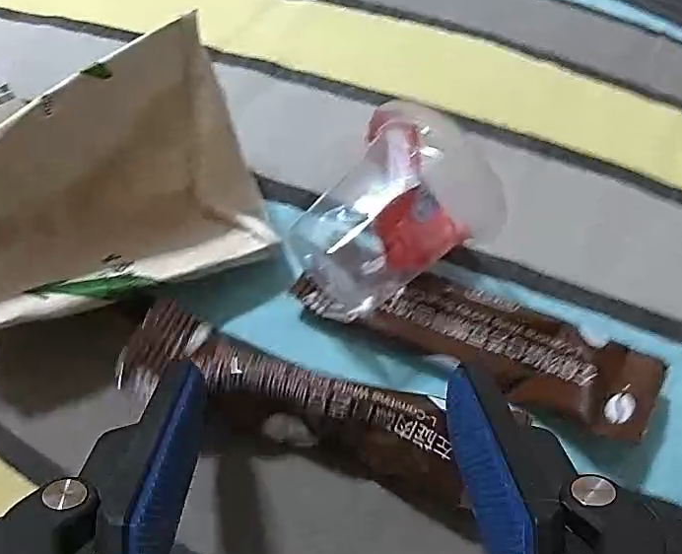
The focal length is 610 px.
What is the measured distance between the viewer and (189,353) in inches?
5.56

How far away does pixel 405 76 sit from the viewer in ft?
0.681

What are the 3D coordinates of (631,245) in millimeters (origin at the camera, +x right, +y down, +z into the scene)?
(85, -8, 164)

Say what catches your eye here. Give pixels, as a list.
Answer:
- clear plastic cup [394,215]

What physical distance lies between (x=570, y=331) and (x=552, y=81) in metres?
0.114

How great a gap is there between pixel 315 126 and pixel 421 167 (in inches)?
2.59

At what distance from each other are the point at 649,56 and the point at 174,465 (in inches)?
9.12

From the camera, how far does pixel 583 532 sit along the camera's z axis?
7.4 centimetres

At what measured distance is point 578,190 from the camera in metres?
0.176

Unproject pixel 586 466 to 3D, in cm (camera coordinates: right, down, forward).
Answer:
(5.7, 4.4, 12.8)

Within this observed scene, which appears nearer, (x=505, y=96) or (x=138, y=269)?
(x=138, y=269)

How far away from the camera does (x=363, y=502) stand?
0.127 metres

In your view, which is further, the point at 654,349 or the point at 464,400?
the point at 654,349

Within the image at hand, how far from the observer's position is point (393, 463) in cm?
12.4

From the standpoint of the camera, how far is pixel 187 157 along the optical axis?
15.4 centimetres

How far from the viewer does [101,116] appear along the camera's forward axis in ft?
0.448

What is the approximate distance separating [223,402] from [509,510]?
0.076 metres

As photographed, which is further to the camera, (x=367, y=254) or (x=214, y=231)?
(x=214, y=231)
